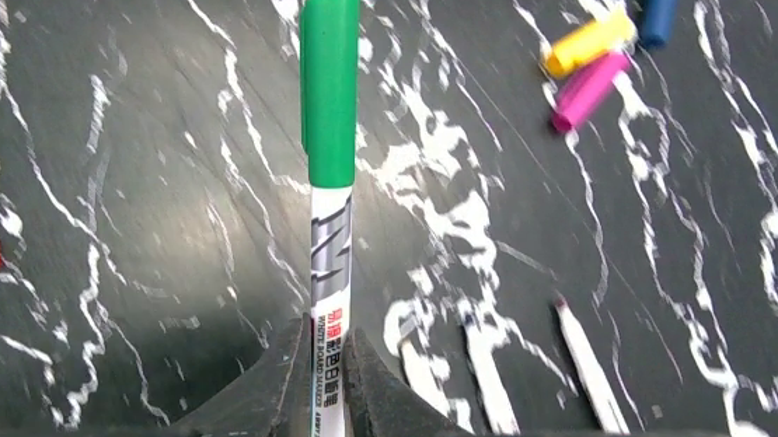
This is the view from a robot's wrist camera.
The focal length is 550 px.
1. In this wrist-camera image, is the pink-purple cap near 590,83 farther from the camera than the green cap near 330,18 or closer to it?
Farther.
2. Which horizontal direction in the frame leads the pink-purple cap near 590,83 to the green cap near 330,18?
Left.
